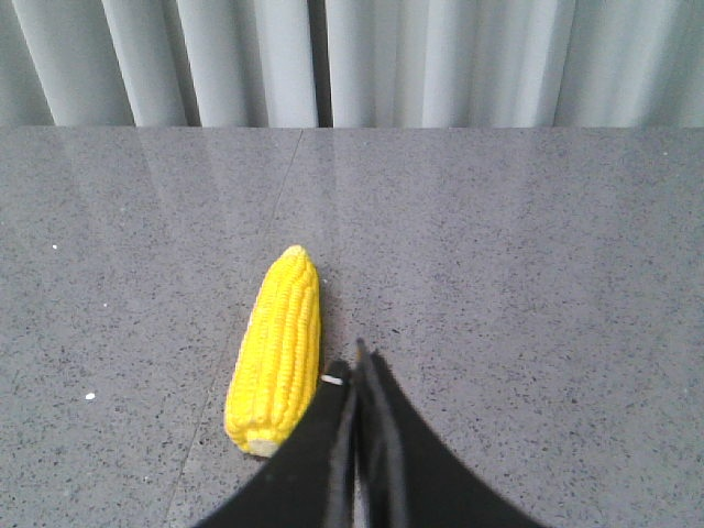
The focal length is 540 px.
Prompt: Relative to my fingertips, how far to the side is the corn @ (275, 378)? Answer in a sentence.
Response: The arm's lateral step to align the jaws with the corn @ (275, 378) is 4.6 cm left.

Prompt: What's the along-axis gap between the gripper tips and the corn @ (275, 378)? Answer in a sentence.
Response: The forward distance from the fingertips along the gripper's axis to the corn @ (275, 378) is 16.9 cm.

